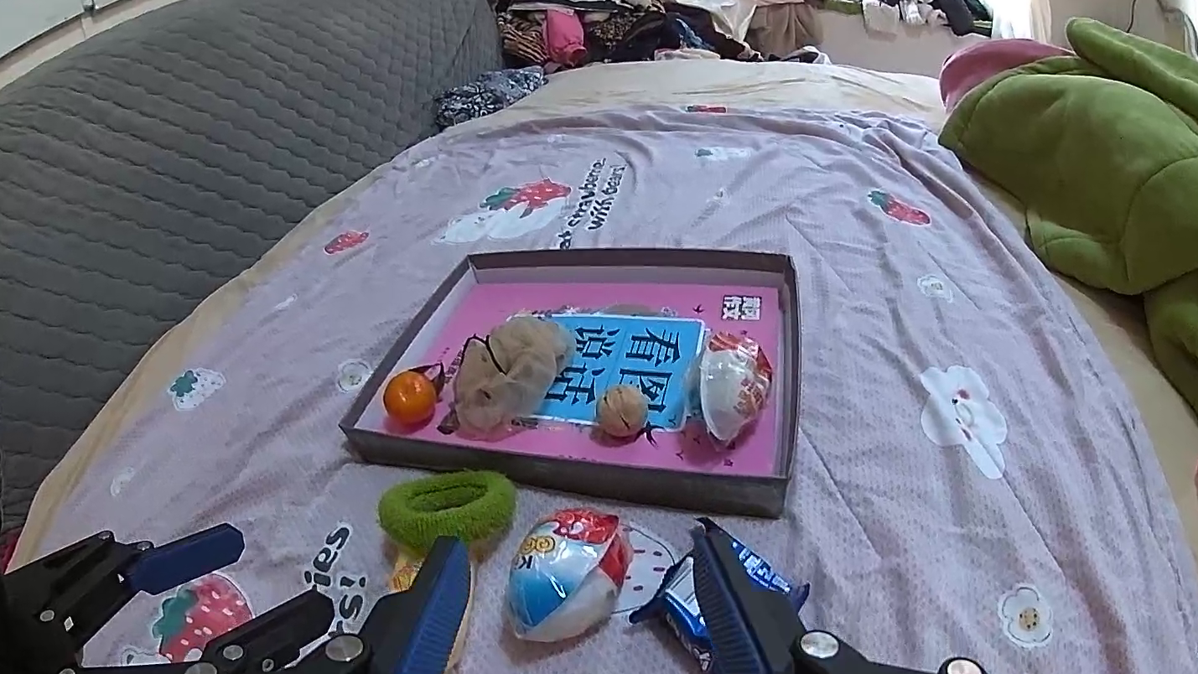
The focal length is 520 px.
To be in the horizontal centre of the wrist-camera image, the grey quilted headboard located at 298,67 would need to be nudged to the right.
the depth move for the grey quilted headboard located at 298,67 to reach the blue packet located at 676,597, relative to the camera, is closer
Vertical direction of the grey quilted headboard located at 298,67 from the blue packet located at 676,597 in the frame: up
The grey quilted headboard located at 298,67, as compared with the blue packet located at 676,597, is found further to the left in the image.
Sliding the snack located at 569,567 over to the grey quilted headboard located at 298,67 would move it in the image in this vertical direction: up.
The grey quilted headboard located at 298,67 sits, compared with the snack located at 569,567, to the left in the photo.
